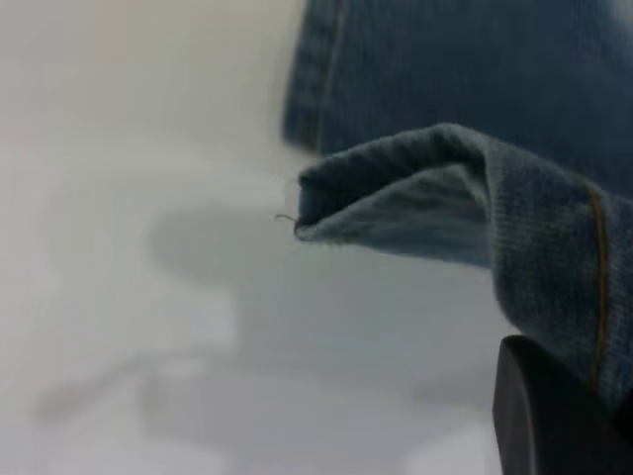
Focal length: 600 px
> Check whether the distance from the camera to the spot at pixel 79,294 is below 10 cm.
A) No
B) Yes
A
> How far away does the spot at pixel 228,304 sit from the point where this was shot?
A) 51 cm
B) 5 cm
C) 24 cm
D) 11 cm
C
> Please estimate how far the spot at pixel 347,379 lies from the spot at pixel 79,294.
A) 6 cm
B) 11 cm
B
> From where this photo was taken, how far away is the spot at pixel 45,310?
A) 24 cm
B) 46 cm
A
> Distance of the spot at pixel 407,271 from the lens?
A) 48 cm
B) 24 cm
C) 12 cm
B
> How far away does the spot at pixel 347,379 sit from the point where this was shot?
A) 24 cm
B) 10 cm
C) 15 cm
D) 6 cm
A
